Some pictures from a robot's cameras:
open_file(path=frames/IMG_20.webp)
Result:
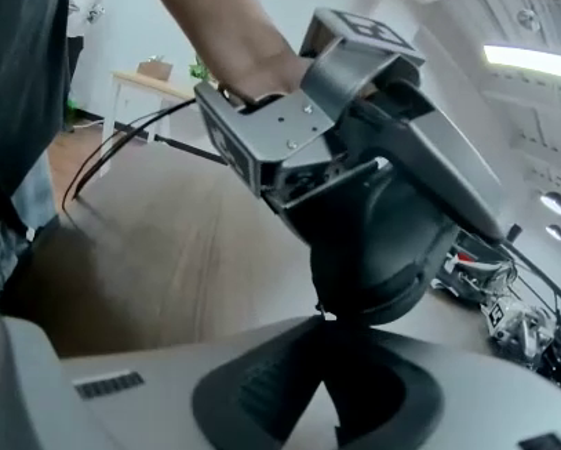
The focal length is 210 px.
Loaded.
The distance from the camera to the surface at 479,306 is 39.6 centimetres.
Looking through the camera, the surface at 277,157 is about 11.0 centimetres away.
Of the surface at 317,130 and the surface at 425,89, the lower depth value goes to the surface at 317,130.
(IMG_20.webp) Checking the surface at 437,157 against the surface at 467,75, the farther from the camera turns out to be the surface at 467,75.
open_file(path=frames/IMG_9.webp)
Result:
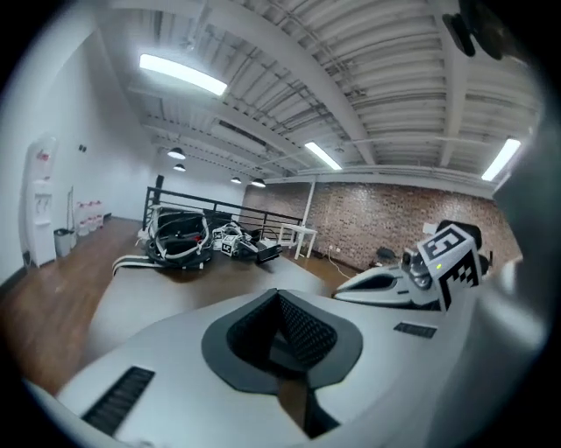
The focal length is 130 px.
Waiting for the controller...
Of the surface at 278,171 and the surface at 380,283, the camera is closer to the surface at 380,283.
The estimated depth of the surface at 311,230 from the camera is 320.8 centimetres.
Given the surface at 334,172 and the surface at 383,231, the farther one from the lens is the surface at 334,172.
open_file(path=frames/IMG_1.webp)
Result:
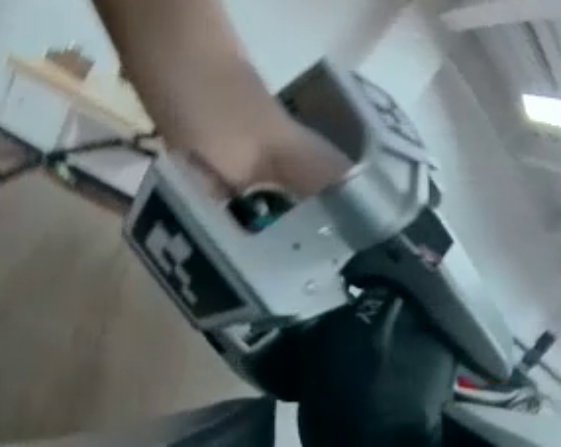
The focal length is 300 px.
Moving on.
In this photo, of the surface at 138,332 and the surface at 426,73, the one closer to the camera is the surface at 138,332.
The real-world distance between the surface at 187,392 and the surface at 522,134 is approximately 387.8 centimetres.
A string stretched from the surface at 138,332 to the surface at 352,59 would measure 239.2 centimetres.
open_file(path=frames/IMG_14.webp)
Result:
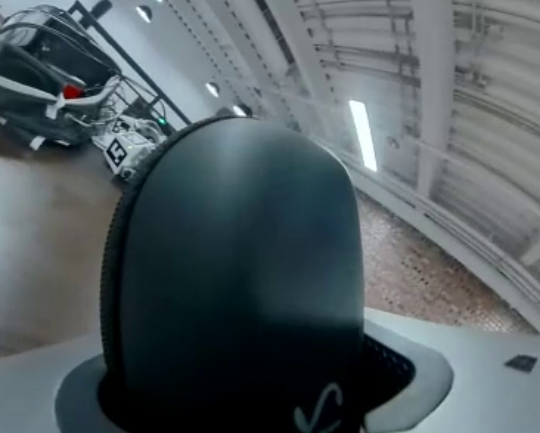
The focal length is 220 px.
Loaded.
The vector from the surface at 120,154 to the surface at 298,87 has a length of 378.4 centimetres.
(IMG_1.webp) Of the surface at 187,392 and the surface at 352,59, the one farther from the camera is the surface at 352,59.
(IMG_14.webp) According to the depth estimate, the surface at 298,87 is 345.4 centimetres from the camera.
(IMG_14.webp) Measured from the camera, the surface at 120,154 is 41.4 centimetres away.
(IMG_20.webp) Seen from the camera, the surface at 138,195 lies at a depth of 30.3 centimetres.
